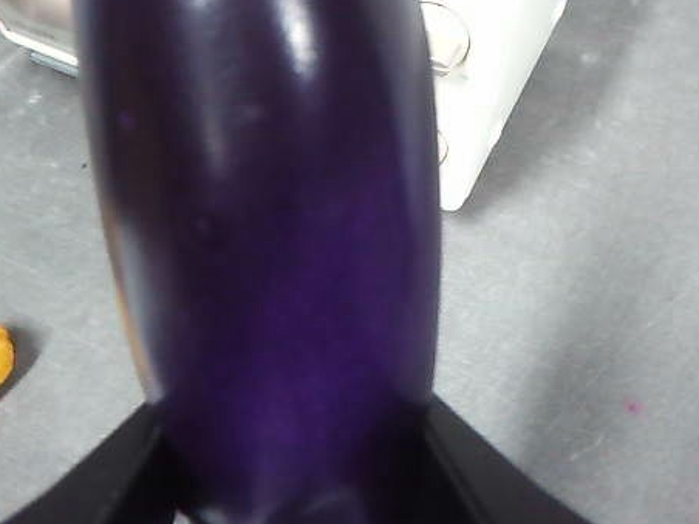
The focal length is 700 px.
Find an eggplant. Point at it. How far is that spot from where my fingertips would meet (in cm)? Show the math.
Where the fingertips would meet: pixel (294, 406), depth ≈ 12.3 cm
Eggplant: pixel (263, 212), depth ≈ 7.4 cm
Forward = object depth - fingertip depth = 7.4 - 12.3 = -4.9 cm
Right of the fingertips ≈ -0.4 cm
Down from the fingertips ≈ -3.2 cm
Total distance = √(forward² + right² + down²) = √((-4.9)² + (-0.4)² + (-3.2)²) = 5.9 cm
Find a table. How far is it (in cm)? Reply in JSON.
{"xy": [617, 336], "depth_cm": 40.2}
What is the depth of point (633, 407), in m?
0.379
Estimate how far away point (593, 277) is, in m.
0.423
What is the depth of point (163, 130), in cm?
7.3
